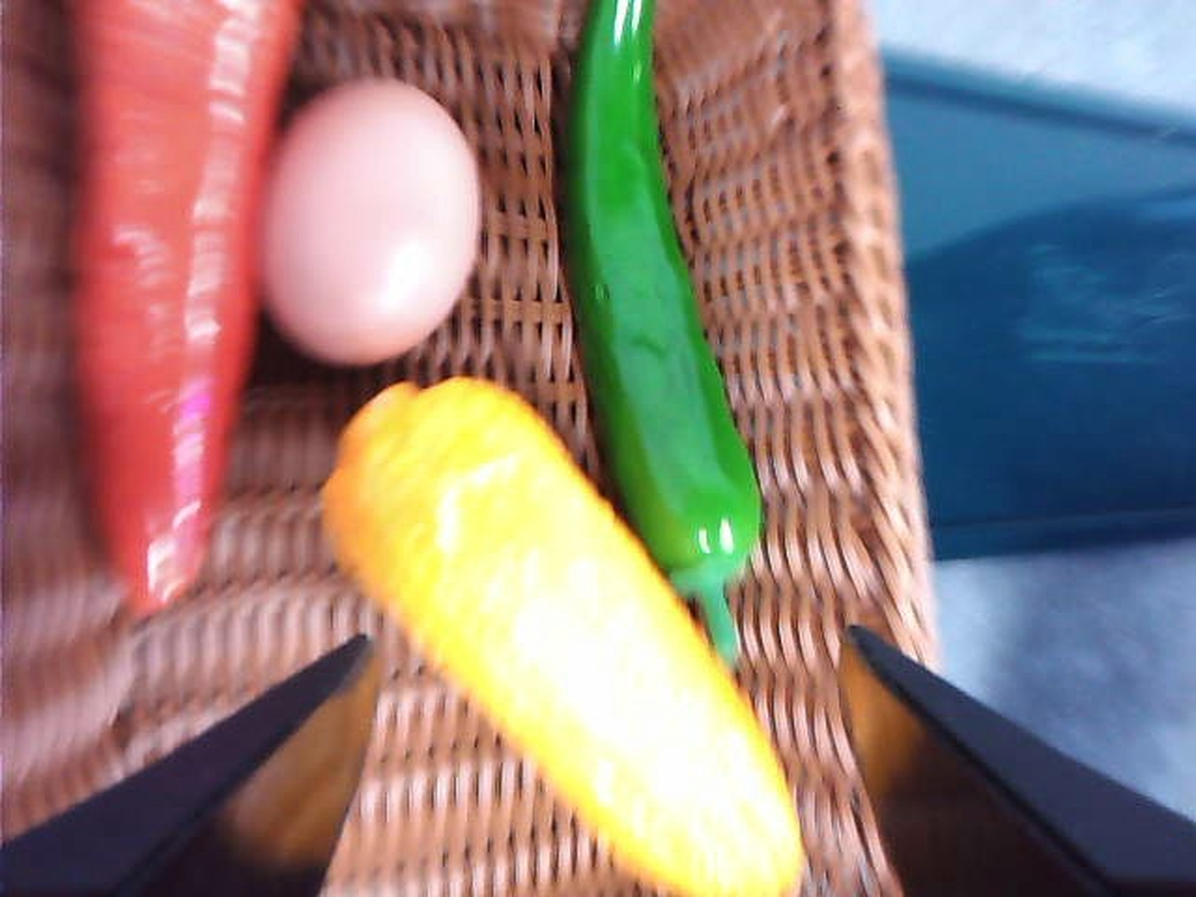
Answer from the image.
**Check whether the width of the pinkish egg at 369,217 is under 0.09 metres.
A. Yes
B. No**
A

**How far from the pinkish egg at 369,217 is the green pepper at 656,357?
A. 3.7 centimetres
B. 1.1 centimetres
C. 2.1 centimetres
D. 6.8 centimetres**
D

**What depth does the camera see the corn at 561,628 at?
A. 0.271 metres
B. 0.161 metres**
B

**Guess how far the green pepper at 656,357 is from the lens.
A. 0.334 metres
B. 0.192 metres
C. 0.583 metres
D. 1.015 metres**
B

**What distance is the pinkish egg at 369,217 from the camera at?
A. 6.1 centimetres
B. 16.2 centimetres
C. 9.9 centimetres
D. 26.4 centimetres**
B

